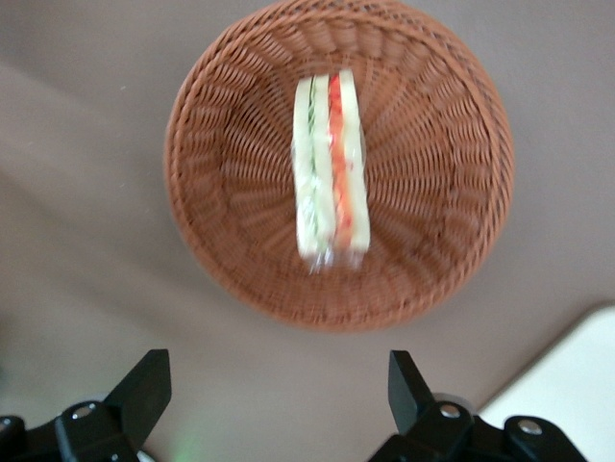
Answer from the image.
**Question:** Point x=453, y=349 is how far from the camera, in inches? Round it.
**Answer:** 17 inches

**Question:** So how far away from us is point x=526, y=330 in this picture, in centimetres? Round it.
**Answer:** 41 centimetres

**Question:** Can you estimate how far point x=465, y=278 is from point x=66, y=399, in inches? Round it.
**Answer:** 23 inches

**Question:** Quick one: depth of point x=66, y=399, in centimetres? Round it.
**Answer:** 56 centimetres

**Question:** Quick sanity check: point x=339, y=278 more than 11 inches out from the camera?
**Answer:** yes

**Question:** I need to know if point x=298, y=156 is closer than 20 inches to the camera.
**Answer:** yes

